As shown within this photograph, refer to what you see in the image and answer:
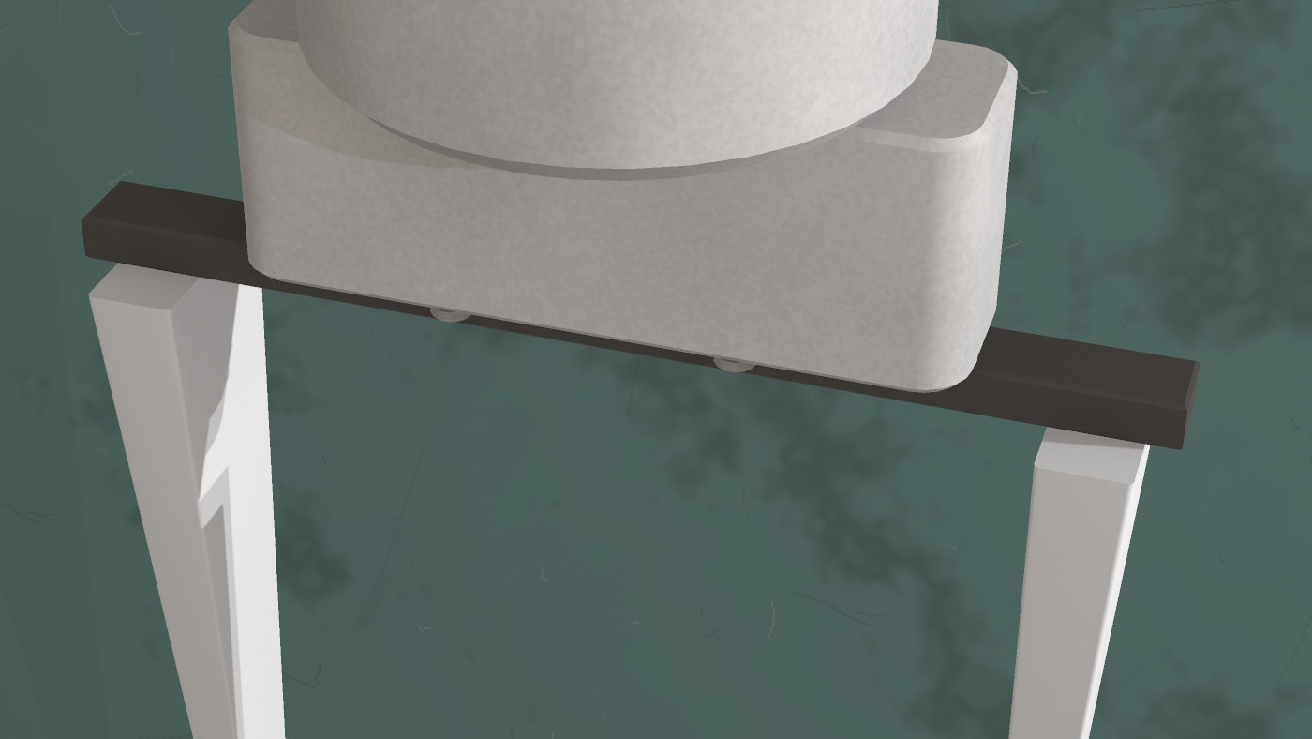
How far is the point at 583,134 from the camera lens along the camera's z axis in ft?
0.839

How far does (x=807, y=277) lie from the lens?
0.282 meters

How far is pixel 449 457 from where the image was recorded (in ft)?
2.613

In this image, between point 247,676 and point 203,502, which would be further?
point 247,676

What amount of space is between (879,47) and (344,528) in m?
0.568

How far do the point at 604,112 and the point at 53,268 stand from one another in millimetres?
593

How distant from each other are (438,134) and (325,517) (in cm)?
56.3

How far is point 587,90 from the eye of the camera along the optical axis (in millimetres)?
253

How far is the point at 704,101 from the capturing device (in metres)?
0.255

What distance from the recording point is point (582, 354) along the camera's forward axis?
2.543 feet

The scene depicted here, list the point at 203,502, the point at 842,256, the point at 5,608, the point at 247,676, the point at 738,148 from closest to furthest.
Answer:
the point at 738,148
the point at 842,256
the point at 203,502
the point at 247,676
the point at 5,608

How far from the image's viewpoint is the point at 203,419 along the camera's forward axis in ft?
1.070

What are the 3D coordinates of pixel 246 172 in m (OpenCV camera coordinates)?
(-0.047, -0.022, 0.299)

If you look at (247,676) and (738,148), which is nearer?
(738,148)

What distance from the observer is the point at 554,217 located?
288 millimetres

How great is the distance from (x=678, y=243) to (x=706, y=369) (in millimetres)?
481

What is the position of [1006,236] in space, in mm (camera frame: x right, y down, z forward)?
(97, -37, 729)

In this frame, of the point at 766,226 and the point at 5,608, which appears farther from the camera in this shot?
the point at 5,608

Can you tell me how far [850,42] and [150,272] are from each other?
0.102 metres

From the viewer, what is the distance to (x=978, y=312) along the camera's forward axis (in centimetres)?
28.6

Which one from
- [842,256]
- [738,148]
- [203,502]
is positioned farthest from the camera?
[203,502]

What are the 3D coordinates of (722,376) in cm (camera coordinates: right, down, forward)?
(1.9, 0.2, 76.4)

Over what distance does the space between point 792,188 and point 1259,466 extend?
0.476 metres
